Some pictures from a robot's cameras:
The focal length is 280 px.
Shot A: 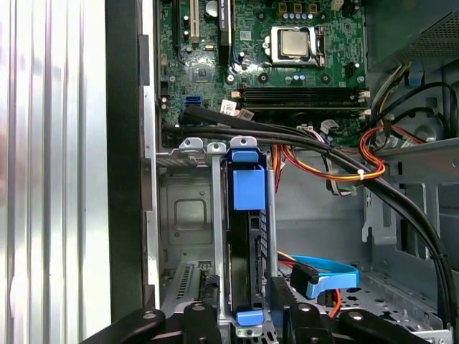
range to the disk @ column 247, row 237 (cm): 18.9
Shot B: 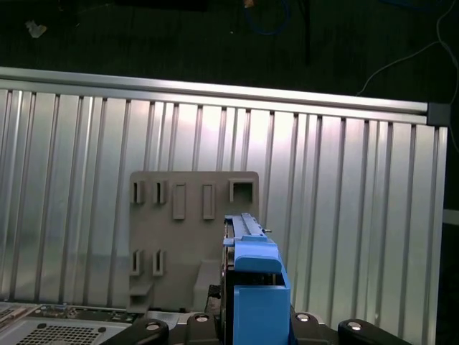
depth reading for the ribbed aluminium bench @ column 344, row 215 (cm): 46.5
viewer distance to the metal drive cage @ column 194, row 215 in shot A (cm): 33.5
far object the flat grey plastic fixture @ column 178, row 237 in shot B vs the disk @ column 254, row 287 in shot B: flat grey plastic fixture
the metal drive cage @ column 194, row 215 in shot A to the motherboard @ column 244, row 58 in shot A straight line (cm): 19.3
